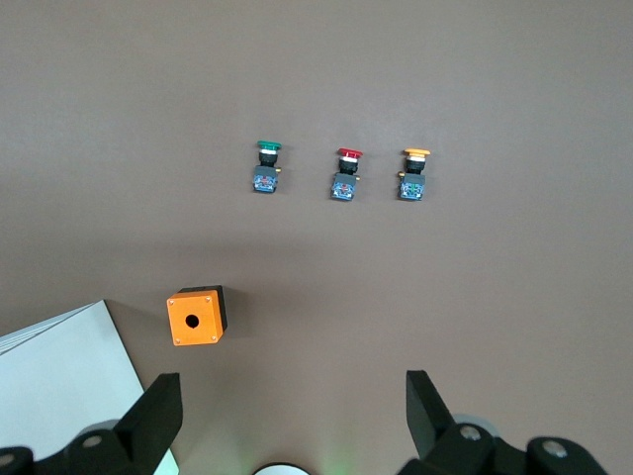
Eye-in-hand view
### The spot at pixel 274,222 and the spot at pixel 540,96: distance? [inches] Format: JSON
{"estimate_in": 18.2}

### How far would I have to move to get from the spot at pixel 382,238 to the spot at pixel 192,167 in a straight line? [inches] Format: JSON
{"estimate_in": 13.1}

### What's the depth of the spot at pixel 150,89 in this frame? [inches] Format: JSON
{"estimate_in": 23.9}

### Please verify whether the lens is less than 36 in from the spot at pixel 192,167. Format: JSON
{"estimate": true}

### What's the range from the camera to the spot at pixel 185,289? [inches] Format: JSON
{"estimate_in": 25.8}

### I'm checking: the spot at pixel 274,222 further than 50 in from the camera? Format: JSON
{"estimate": false}

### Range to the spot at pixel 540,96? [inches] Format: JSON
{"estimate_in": 23.2}

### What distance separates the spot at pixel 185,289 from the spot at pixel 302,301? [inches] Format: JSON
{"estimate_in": 7.9}

